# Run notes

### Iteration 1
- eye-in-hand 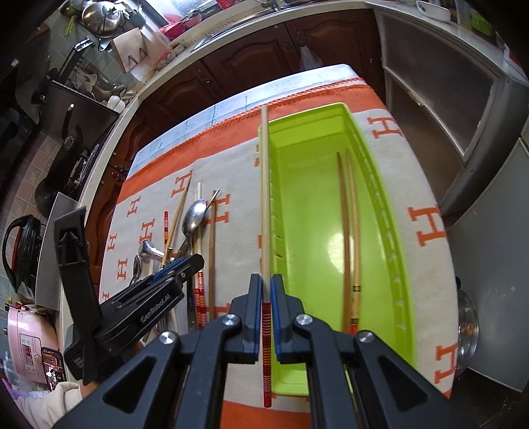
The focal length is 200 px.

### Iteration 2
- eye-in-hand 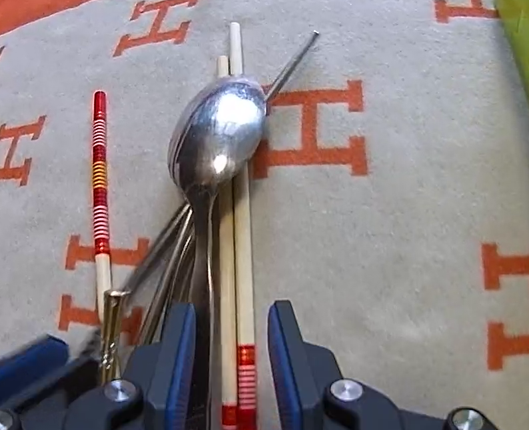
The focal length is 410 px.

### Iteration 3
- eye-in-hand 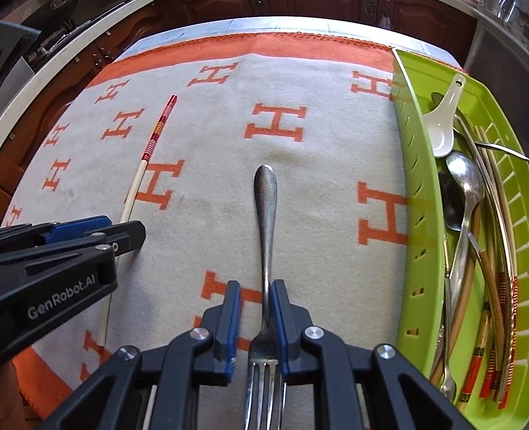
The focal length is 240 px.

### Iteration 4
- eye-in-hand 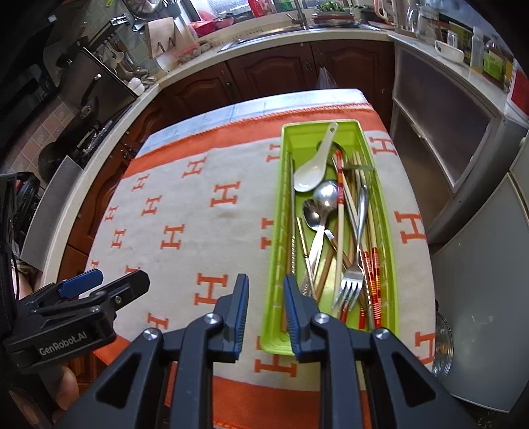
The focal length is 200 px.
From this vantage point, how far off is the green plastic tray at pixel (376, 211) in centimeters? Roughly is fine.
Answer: 20
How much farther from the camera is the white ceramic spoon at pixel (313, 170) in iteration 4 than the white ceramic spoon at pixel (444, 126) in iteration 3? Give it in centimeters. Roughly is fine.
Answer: 12
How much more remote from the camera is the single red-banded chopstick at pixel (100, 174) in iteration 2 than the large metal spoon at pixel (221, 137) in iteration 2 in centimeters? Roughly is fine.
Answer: 3
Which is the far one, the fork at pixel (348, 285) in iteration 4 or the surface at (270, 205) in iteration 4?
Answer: surface at (270, 205) in iteration 4
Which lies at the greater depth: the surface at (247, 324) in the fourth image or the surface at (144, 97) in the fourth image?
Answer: surface at (144, 97) in the fourth image
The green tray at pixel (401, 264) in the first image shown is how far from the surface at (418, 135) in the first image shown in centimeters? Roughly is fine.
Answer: 79
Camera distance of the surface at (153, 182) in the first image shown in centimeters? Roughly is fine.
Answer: 40
